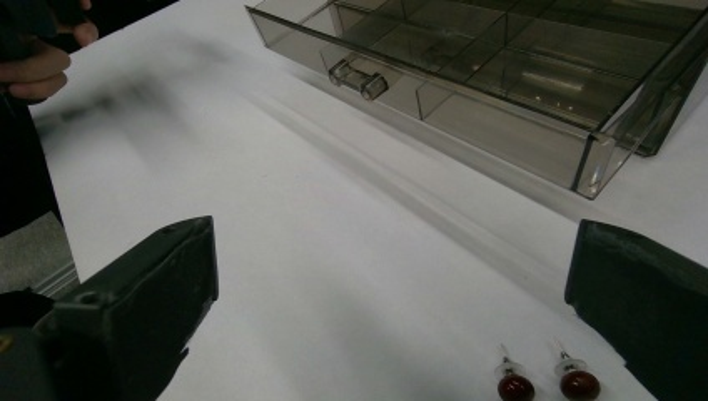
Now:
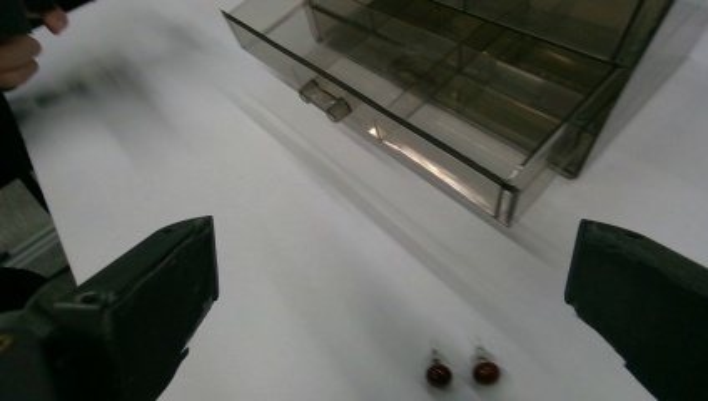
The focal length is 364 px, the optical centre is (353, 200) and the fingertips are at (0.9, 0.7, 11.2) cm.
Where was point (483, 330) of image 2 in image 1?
[564, 333]
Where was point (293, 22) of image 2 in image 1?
[318, 20]
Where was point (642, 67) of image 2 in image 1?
out of view
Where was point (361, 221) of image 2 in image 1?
[400, 214]
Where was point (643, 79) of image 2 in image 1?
out of view
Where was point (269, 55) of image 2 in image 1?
[296, 46]
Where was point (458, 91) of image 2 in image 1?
[500, 75]
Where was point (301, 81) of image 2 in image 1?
[329, 65]
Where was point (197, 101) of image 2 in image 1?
[219, 107]
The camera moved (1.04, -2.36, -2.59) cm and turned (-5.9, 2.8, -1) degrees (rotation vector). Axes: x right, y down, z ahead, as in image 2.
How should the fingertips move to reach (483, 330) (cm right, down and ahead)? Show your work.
In image 1: (564, 333)
Lens distortion: small
With the camera's turn undone = (564, 333) rotated by (5.9, -2.8, 1) degrees = (533, 292)
Parallax in x = 533 - 483 = 50 px
Pixels from centre = 533 - 353 = 180 px
Depth = (focal length · move right - pixels from centre · move ahead) / parallax = (364 · 1.04 - 180 · (-2.59)) / 50 = (378.56 - (-466.2)) / 50 = 844.76 / 50 = 16.9 cm
Right of the camera = (x - centre x) · depth / focal length = (483 - 353) · 16.9 / 364 = 6.0 cm
Down from the camera = (y - centre y) · depth / focal length = (330 - 200) · 16.9 / 364 = 6.0 cm
From the fingertips = (right, down, depth) - fingertips = (6.0, 6.0, 16.9) - (0.9, 0.7, 11.2) = (5.1, 5.3, 5.7) cm
Between the fingers? no
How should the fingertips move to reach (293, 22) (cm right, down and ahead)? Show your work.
In image 1: (318, 20)
Lens distortion: small
With the camera's turn undone = (318, 20) rotated by (5.9, -2.8, 1) degrees = (301, -31)
Parallax in y = -31 - 22 = -53 px
Pixels from centre = -31 - 200 = -231 px
Depth = (focal length · move down - pixels from centre · move ahead) / parallax = (364 · (-2.36) - (-231) · (-2.59)) / (-53) = (-859.04 - 598.29) / (-53) = -1457.33 / (-53) = 27.5 cm
Right of the camera = (x - centre x) · depth / focal length = (293 - 353) · 27.5 / 364 = -4.5 cm
Down from the camera = (y - centre y) · depth / focal length = (22 - 200) · 27.5 / 364 = -13.4 cm
From the fingertips = (right, down, depth) - fingertips = (-4.5, -13.4, 27.5) - (0.9, 0.7, 11.2) = (-5.4, -14.1, 16.3) cm
Between the fingers? no
